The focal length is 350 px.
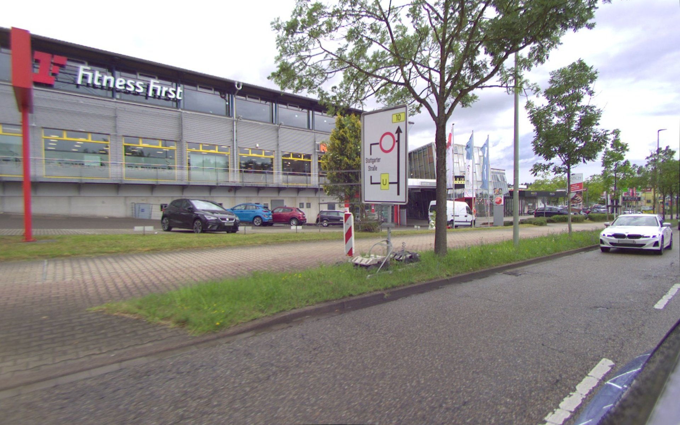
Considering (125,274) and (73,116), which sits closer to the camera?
(125,274)

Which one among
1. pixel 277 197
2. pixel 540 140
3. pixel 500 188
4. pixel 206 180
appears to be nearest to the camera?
pixel 540 140

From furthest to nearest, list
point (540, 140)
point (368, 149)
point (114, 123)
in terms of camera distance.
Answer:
1. point (114, 123)
2. point (540, 140)
3. point (368, 149)

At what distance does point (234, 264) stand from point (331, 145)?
1069 centimetres

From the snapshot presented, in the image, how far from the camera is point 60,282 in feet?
20.3

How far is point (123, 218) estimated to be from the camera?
22.3 metres

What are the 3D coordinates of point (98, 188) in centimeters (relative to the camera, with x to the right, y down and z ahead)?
(-1527, -122, 2266)

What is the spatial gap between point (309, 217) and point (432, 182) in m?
16.3

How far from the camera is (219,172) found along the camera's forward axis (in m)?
26.3

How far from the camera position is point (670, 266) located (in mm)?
9670

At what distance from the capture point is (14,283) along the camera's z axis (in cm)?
608

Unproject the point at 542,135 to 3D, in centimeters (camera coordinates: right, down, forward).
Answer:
(989, -336, 1679)

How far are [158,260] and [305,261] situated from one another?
139 inches

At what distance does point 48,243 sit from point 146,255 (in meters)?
2.57

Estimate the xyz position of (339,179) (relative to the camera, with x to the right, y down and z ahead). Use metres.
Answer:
(0.22, -1.42, 17.64)

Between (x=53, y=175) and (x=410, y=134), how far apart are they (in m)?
21.8

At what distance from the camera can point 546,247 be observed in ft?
39.1

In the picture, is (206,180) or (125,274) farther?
(206,180)

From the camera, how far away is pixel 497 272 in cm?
880

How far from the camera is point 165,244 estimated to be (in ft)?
34.4

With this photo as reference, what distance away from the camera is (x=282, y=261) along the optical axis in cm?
882

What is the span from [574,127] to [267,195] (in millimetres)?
22324
